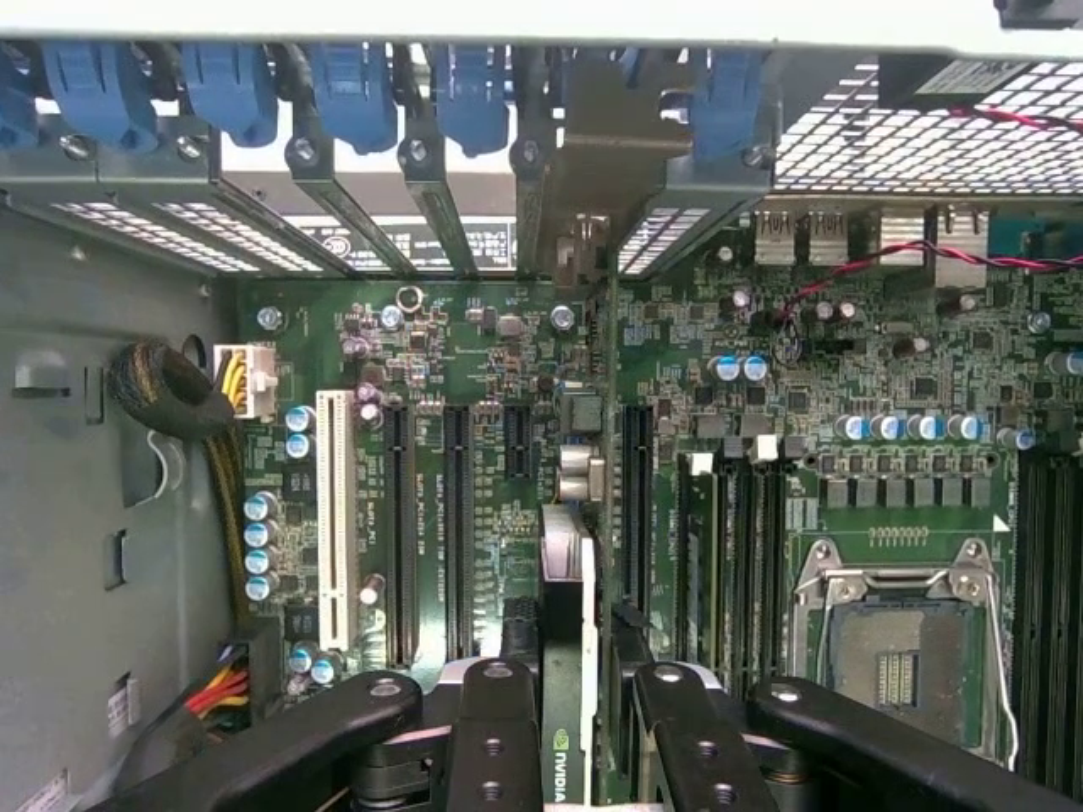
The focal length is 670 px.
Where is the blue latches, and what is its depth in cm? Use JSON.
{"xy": [356, 85], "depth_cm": 10.5}
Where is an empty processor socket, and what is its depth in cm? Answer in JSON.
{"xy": [906, 652], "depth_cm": 23.8}
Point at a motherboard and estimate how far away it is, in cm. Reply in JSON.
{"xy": [813, 373], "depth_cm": 23.4}
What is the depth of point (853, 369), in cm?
23.5
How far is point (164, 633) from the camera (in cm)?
19.3
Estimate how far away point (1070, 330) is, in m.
0.237
